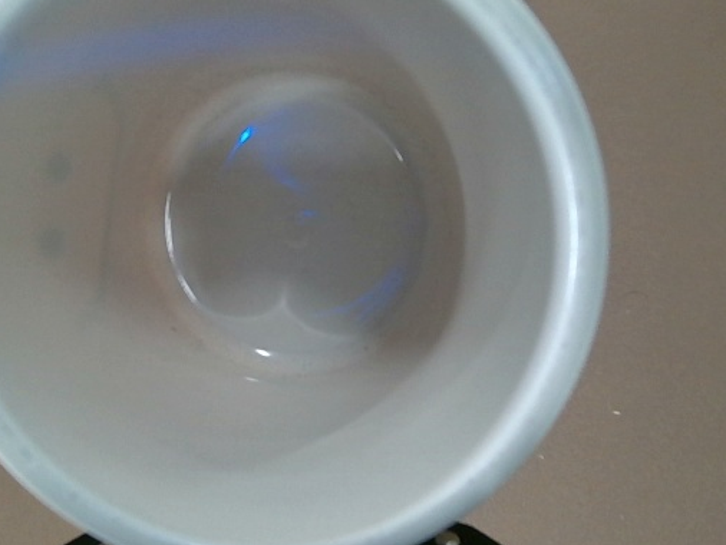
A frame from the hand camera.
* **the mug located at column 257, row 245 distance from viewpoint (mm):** 161
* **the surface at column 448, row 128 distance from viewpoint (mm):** 137
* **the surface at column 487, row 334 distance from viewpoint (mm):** 115
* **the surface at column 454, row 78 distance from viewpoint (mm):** 112
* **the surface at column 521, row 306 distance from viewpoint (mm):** 104
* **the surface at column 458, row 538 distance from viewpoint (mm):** 109
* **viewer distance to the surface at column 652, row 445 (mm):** 170
